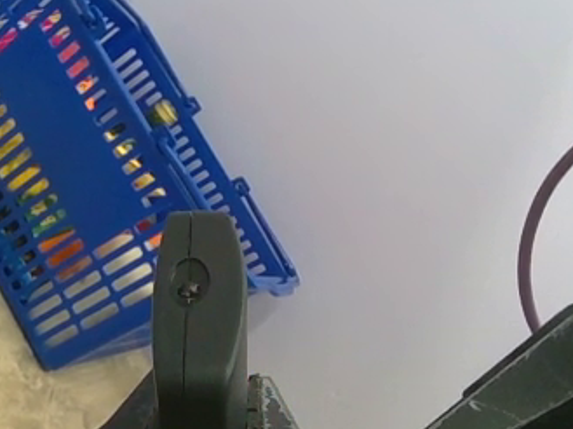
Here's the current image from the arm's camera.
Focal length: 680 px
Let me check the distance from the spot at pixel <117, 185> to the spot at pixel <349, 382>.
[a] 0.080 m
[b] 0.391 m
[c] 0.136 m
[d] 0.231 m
b
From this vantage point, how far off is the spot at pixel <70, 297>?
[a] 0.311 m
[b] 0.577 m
b
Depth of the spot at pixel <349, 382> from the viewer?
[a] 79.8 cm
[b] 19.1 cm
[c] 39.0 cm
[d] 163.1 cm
a
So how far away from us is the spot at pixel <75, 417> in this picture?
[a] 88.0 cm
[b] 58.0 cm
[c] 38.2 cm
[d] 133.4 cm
b
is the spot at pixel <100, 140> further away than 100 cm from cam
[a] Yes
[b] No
b
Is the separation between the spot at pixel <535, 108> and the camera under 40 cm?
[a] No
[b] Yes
a
